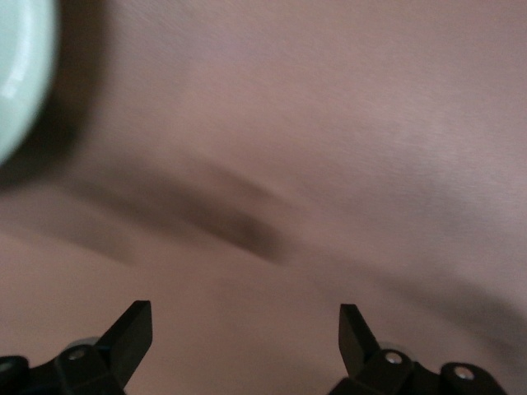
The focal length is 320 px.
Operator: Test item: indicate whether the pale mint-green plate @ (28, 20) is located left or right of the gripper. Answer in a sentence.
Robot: The answer is left.
